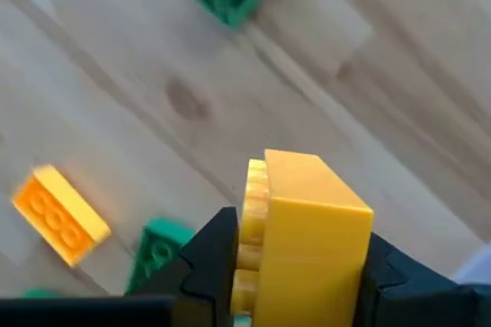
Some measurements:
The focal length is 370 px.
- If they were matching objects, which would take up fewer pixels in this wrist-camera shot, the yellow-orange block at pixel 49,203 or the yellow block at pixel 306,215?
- The yellow-orange block
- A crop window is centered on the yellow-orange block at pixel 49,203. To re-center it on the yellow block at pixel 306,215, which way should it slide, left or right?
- Right
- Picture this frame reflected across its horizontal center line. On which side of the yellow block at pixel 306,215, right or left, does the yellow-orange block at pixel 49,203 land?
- Left
